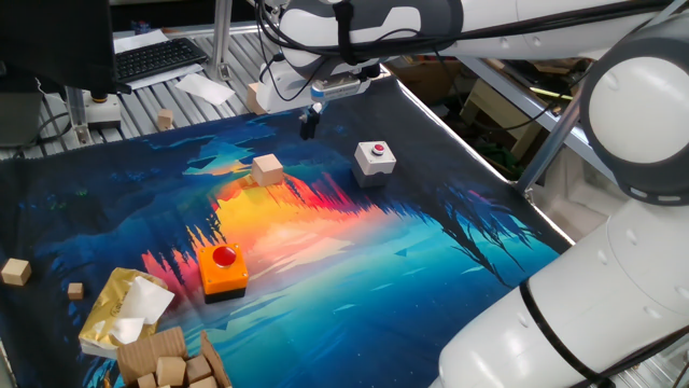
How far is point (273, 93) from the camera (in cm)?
73.2
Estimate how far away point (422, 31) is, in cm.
45.3
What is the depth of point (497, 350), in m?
0.48
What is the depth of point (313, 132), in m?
0.86
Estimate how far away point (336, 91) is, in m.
0.81
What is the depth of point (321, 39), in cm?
54.2
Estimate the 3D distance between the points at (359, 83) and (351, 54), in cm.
30.3
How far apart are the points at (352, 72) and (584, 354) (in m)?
0.54
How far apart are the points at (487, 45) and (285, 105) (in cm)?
38.7
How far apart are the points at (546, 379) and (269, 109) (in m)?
0.52
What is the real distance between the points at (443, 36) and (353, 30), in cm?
10.3
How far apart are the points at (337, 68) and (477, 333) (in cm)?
34.2
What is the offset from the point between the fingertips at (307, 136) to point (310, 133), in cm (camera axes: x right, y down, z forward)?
0.7, -0.4, -1.6
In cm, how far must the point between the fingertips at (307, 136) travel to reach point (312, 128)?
2.6
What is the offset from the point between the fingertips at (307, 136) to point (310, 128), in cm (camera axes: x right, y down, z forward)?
0.7, -1.0, -2.4
